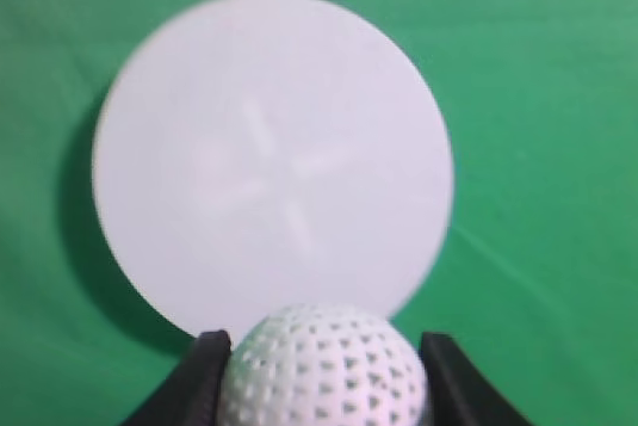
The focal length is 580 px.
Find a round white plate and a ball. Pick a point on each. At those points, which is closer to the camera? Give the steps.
Round white plate: pixel (274, 171), depth ≈ 20.0 cm
Ball: pixel (324, 413), depth ≈ 8.9 cm
Compare the depths: 8.9 < 20.0
Closer: ball
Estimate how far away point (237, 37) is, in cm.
19.6
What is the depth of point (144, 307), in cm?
20.9
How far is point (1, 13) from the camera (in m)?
0.211
